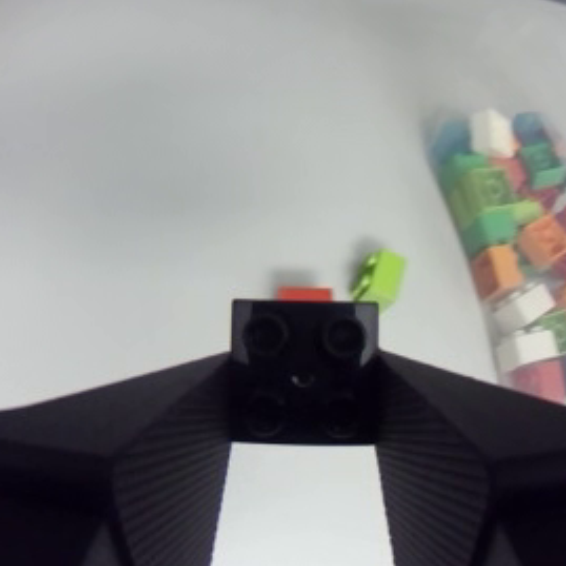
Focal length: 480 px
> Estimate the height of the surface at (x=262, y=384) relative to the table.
Approximately 0.194 m
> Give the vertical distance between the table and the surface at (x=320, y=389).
Approximately 0.196 m
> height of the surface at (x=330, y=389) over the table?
Approximately 0.196 m
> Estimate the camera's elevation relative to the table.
Approximately 0.291 m
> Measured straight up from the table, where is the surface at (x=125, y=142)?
Approximately 0.000 m
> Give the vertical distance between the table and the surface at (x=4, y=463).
Approximately 0.240 m
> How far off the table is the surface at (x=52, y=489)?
Approximately 0.240 m
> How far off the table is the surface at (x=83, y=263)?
Approximately 0.000 m
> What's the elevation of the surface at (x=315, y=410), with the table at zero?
Approximately 0.194 m
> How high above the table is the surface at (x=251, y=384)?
Approximately 0.193 m
